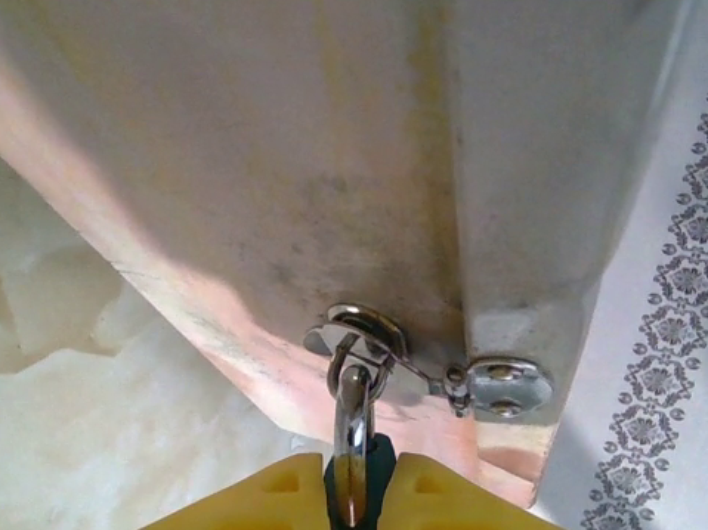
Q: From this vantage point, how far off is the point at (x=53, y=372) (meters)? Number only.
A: 0.124
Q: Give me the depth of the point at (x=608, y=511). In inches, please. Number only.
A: 26.2
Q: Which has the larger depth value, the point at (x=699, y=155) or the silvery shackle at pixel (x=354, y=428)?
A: point at (x=699, y=155)
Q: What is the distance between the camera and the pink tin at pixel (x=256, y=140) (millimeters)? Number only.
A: 59
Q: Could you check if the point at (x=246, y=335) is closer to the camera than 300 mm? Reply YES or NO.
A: YES
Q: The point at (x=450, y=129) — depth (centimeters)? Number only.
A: 5.1
